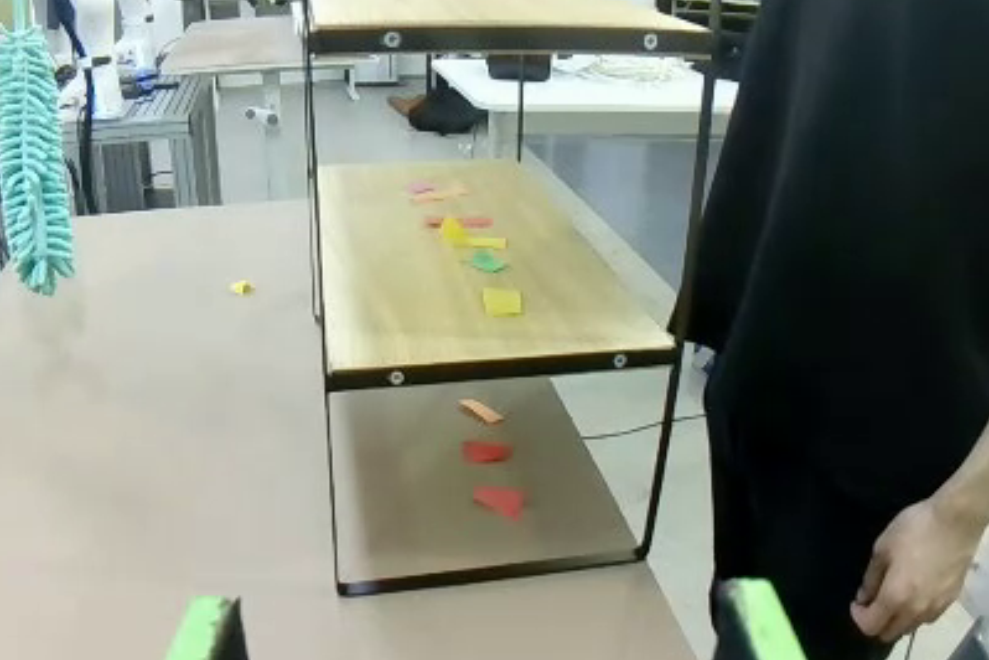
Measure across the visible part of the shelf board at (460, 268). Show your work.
True size ≈ 19.1 cm
Edges: (322, 279), (602, 258)
Apparent size = sqrt((602 - 322)^2 + (279 - 258)^2) = 281 px
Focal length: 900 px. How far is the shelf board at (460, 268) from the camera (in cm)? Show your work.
Depth = focal length * true size / apparent size = 900 * 19.1 / 281 = 61.2 cm
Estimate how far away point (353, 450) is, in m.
0.69
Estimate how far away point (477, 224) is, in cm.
66.9
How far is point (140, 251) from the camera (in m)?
1.15
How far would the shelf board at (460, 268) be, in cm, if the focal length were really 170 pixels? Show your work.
Depth = focal length * true size / apparent size = 170 * 19.1 / 281 = 11.6 cm
